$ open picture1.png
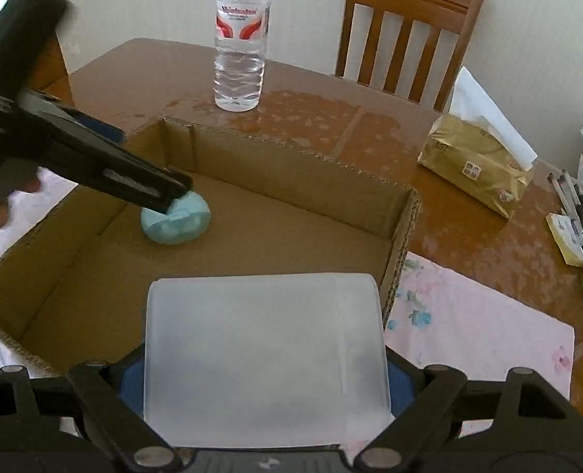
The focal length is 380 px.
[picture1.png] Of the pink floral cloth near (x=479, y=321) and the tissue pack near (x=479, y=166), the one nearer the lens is the pink floral cloth.
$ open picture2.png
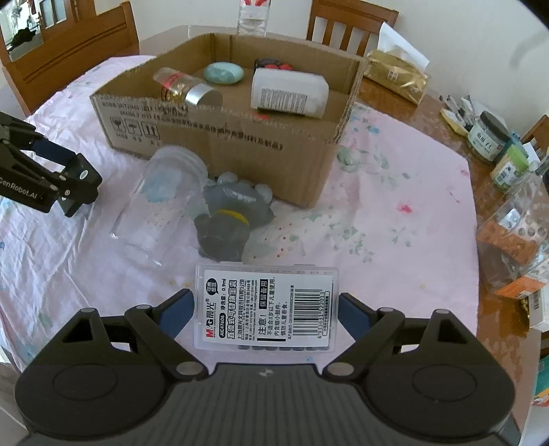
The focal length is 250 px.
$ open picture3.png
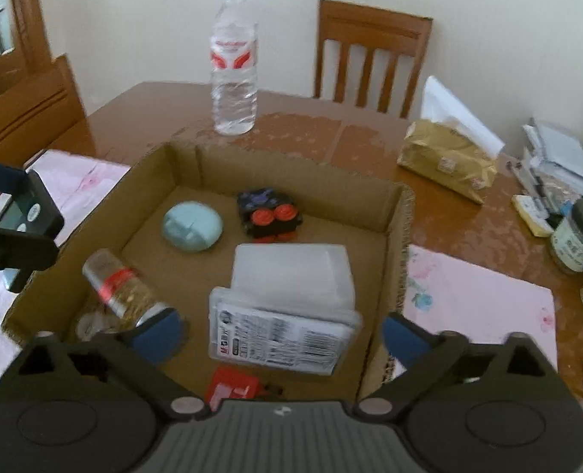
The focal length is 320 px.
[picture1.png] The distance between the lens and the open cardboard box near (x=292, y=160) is 325 millimetres.
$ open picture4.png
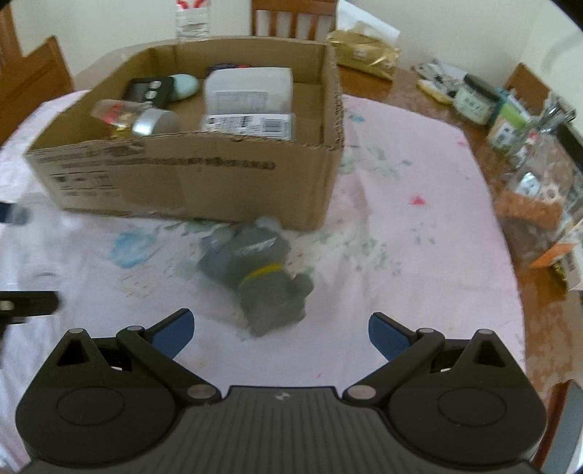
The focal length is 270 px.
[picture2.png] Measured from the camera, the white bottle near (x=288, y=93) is 239 millimetres away.
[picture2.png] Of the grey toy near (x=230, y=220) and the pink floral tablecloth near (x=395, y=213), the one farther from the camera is the pink floral tablecloth.
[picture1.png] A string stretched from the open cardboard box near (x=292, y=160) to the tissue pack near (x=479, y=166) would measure 215 millimetres.
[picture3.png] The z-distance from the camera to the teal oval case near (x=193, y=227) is 272 millimetres.
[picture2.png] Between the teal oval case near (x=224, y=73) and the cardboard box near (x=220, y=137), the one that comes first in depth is the cardboard box.
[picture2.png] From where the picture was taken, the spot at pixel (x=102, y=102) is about 189 millimetres away.
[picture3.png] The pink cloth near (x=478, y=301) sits 272 millimetres from the camera.
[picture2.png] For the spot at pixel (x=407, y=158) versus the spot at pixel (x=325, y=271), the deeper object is the spot at pixel (x=407, y=158).
